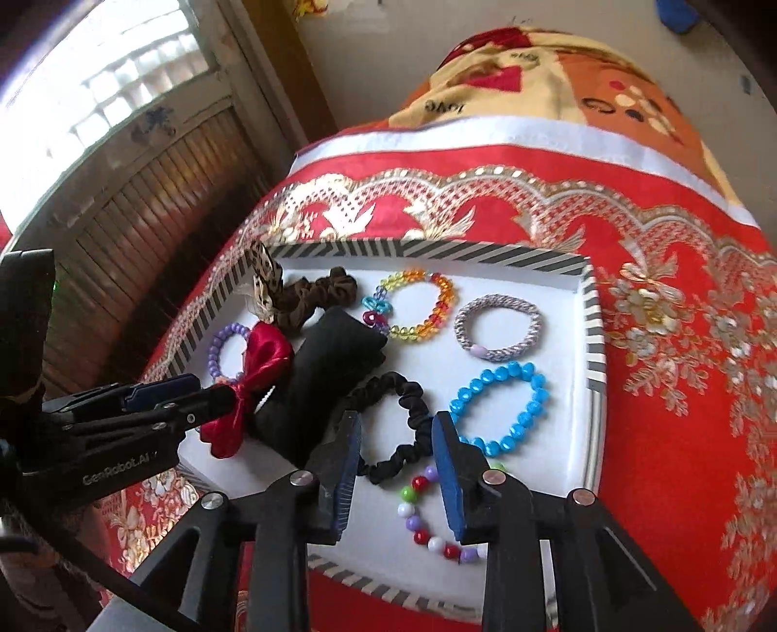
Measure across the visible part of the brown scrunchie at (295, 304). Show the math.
True span ≈ 7.5 cm
Edges: (274, 319), (352, 277)
Apparent span = √((352 − 274)² + (319 − 277)²) = 89 px
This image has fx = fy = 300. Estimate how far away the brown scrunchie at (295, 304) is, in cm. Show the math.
Depth = focal length × true span ÷ apparent span = 300 × 7.5 ÷ 89 = 25.3 cm
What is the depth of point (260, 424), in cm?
17.9
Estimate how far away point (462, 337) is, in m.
0.201
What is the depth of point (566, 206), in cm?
22.6
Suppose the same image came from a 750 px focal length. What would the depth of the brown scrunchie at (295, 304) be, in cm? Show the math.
Depth = focal length × true span ÷ apparent span = 750 × 7.5 ÷ 89 = 63.2 cm
